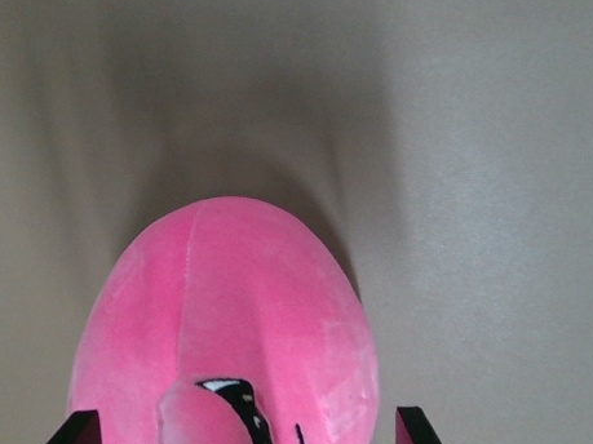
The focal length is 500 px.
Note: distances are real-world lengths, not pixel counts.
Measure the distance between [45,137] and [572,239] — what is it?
1.064 feet

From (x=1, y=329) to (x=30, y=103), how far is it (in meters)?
0.163

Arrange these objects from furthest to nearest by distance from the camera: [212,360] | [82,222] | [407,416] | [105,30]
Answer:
[82,222] → [105,30] → [212,360] → [407,416]

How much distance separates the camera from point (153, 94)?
0.303 metres

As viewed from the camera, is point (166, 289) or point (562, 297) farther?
point (562, 297)

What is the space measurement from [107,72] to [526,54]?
0.240m

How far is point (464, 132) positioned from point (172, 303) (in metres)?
0.182

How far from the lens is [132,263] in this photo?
9.09 inches

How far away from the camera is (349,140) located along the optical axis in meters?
0.290

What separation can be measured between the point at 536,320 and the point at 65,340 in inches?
12.11

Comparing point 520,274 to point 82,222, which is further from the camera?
point 82,222

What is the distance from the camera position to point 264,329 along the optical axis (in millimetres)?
200

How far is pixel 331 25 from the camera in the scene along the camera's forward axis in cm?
28.0

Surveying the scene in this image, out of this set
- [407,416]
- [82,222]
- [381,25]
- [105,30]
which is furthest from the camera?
[82,222]

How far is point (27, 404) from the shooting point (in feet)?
1.180

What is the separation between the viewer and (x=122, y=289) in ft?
0.736

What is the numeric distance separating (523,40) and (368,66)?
81mm

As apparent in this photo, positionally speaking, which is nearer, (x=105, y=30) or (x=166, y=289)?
(x=166, y=289)

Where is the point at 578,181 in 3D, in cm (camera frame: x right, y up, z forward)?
(15.2, 2.2, 27.4)

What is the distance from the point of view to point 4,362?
356 mm

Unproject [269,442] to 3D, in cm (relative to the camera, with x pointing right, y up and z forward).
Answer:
(-0.9, -7.5, 16.6)

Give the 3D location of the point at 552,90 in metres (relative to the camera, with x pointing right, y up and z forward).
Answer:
(0.135, 0.069, 0.269)

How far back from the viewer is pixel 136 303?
21.3cm
